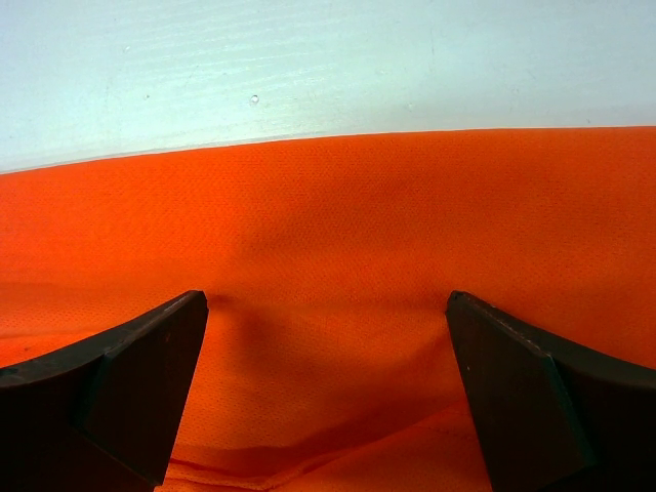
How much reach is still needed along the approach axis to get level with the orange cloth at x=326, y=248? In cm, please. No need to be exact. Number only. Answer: 2
